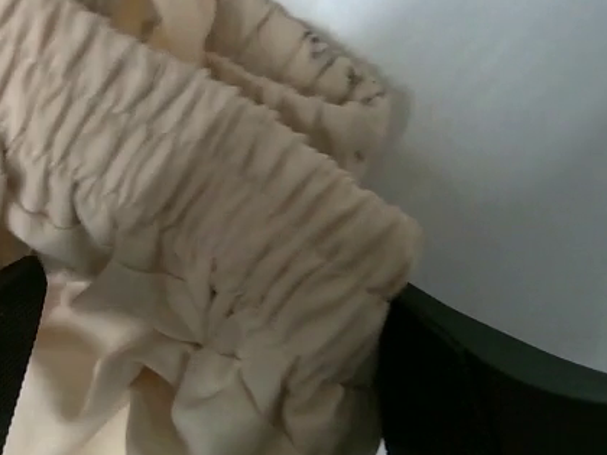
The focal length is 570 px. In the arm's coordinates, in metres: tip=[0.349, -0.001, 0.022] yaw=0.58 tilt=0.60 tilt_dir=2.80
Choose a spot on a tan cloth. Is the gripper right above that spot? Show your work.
Tan cloth: at (195, 410)
Going straight down, the gripper lands at: (198, 273)
Error right in the image ≈ 0.017 m
Error up in the image ≈ -0.007 m
Image right, in the arm's axes = (cos(yaw), sin(yaw)) = (cos(0.58), sin(0.58)) = (0.836, 0.548)
Image up, in the arm's axes = (-sin(yaw), cos(yaw)) = (-0.548, 0.836)
Move = error right × image right + error up × image up = 0.017 × (0.836, 0.548) + (-0.007) × (-0.548, 0.836) = (0.018, 0.003) m
New position = tip + move = (0.349, -0.001) + (0.018, 0.003) = (0.367, 0.002) m
Length of the move = √(0.018² + 0.003²) = 0.018 m
Lined up (within 0.02 m)? 0.018 < 0.02, so yes
